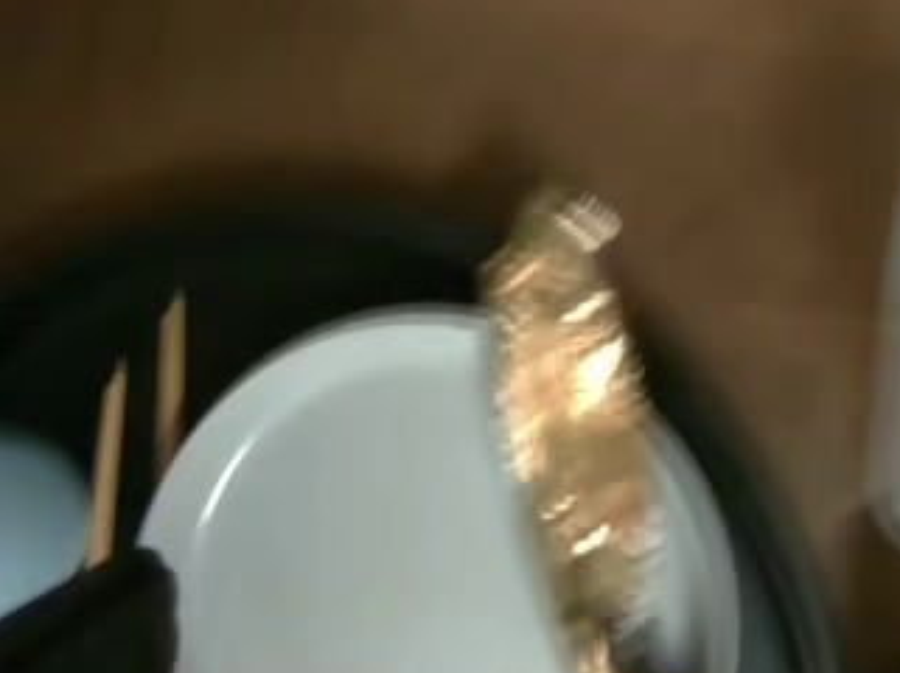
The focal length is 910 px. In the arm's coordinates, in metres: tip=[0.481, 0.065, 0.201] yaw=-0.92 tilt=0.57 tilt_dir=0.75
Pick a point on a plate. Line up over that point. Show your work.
Plate: pixel (368, 635)
Where the gripper would land: (610, 467)
Gap right in the image ≈ -0.081 m
Gap up in the image ≈ -0.058 m
Image right, in the arm's axes = (cos(yaw), sin(yaw)) = (cos(-0.92), sin(-0.92)) = (0.606, -0.796)
Image up, in the arm's axes = (-sin(yaw), cos(yaw)) = (0.796, 0.606)
Move = gap right · image right + gap up · image up = -0.081 · (0.606, -0.796) + (-0.058) · (0.796, 0.606) = (-0.095, 0.029) m
Goal = tip + move = (0.481, 0.065) + (-0.095, 0.029) = (0.386, 0.094) m
Distance to move = √((-0.095)² + 0.029²) = 0.099 m
Already lined up (within 0.02 m)? 0.099 ≥ 0.02, so no
